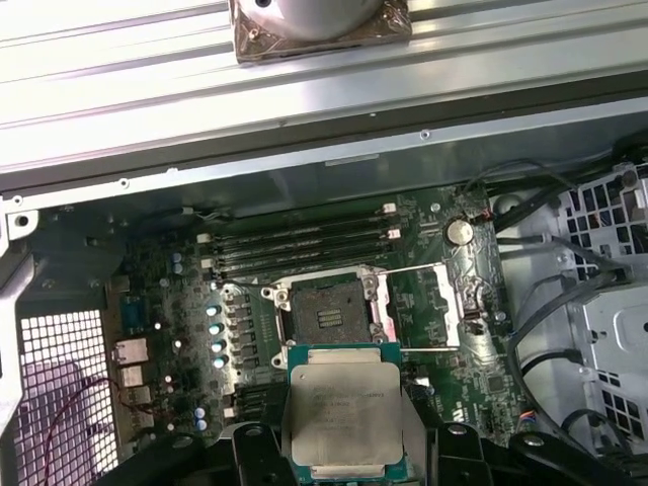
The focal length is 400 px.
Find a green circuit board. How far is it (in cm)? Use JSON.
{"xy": [485, 376], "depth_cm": 31.6}
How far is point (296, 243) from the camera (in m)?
0.326
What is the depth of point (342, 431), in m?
0.153
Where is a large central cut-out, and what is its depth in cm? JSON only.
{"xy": [416, 310], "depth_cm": 32.1}
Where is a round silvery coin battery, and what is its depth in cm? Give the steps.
Location: (462, 232)
Endpoints: (450, 223), (469, 242)
Apparent span = √((469 − 450)² + (242 − 223)²) = 27 px
Actual span ≈ 2.1 cm
Depth = focal length × actual span ÷ apparent span = 400 × 2.1 ÷ 27 = 31.1 cm
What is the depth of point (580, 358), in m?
0.316
